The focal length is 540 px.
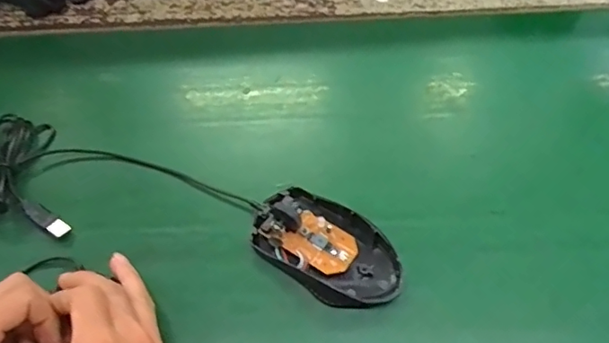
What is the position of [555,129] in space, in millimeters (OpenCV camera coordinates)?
(294, -49, 642)

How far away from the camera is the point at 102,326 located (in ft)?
1.000

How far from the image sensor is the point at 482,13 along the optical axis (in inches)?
21.31

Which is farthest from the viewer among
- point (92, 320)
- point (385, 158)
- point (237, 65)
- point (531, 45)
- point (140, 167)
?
point (385, 158)

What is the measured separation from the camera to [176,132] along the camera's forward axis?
0.479m

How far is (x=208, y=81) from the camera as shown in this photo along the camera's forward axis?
499 millimetres

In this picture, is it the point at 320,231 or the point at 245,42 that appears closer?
the point at 320,231

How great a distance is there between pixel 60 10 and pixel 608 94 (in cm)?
60.5

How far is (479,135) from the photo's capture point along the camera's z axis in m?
0.648

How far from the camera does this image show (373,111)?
0.601 meters

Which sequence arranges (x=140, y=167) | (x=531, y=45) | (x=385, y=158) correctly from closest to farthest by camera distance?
1. (x=140, y=167)
2. (x=531, y=45)
3. (x=385, y=158)

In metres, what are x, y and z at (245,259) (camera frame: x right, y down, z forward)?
(-0.043, 0.063, 0.388)

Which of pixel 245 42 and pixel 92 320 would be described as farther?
pixel 245 42

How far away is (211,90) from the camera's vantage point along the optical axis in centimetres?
49.3

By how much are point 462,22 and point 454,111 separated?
0.111 meters

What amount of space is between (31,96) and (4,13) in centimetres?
11.1

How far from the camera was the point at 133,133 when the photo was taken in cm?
49.5

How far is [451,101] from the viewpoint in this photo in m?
0.613

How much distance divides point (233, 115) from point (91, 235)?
158 millimetres

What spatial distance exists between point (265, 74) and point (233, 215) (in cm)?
15.4

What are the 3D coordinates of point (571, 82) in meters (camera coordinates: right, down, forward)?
(0.297, -0.099, 0.610)

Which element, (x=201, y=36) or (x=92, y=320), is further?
(x=201, y=36)

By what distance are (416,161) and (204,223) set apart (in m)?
0.326
